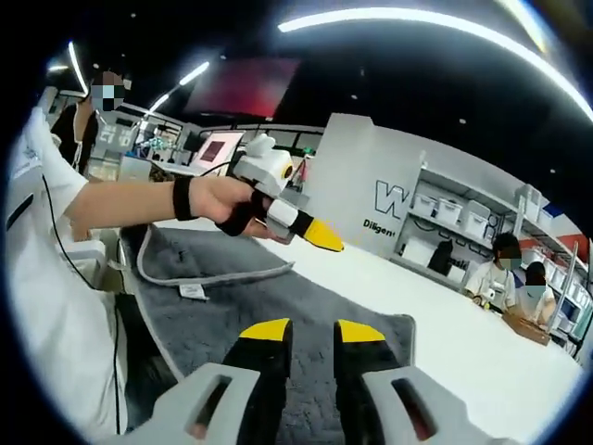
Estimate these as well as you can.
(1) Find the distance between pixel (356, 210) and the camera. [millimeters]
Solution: 2880
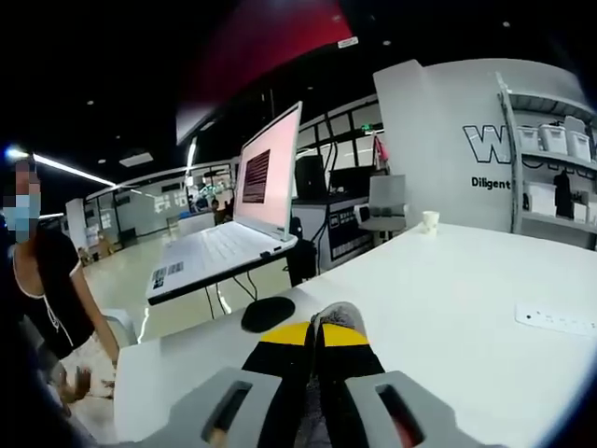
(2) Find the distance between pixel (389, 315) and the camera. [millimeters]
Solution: 291
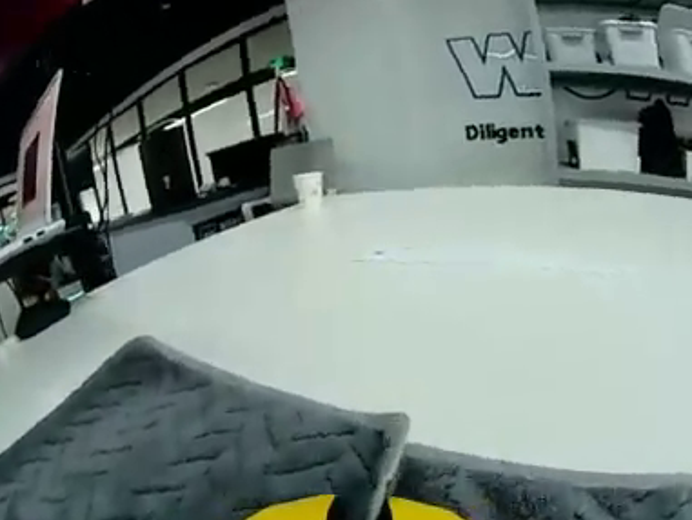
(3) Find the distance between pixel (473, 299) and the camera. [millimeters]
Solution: 270
